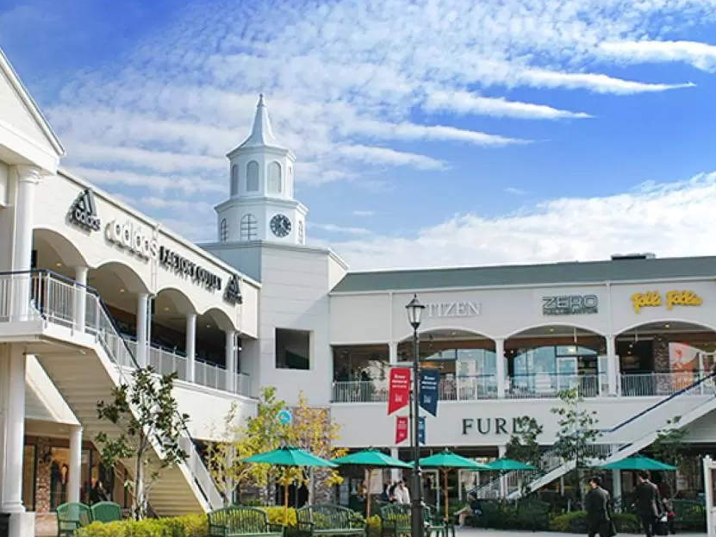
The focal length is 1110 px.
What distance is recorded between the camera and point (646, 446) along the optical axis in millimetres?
38080

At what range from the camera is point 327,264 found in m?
42.6

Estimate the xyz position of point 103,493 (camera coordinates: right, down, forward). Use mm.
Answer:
(-7594, 6721, 32888)

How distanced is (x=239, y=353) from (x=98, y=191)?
50.6ft

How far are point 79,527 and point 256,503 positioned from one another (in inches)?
288

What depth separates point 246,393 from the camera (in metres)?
40.2

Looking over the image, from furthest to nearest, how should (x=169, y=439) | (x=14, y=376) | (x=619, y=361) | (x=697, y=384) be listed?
(x=619, y=361)
(x=697, y=384)
(x=169, y=439)
(x=14, y=376)

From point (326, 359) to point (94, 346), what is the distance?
66.4 feet

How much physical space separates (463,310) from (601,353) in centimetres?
729

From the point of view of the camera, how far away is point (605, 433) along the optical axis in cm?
3870

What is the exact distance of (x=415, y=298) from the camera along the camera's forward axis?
2202 cm

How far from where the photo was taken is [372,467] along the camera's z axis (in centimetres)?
4101

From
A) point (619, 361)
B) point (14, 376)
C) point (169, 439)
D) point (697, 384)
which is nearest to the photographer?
point (14, 376)

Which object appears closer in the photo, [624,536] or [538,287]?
[624,536]

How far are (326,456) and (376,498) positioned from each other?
307 centimetres

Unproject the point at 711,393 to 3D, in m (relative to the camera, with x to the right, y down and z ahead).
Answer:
(12.24, 4.33, 38.90)

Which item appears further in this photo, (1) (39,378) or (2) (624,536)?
(2) (624,536)

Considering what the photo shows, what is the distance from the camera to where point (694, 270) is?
4135 cm

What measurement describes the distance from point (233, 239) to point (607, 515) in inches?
1240

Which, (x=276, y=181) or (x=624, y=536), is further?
(x=276, y=181)

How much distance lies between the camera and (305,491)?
4126cm

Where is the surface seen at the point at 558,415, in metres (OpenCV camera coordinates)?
(7.13, 5.21, 39.69)

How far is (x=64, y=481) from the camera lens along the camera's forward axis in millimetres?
32821
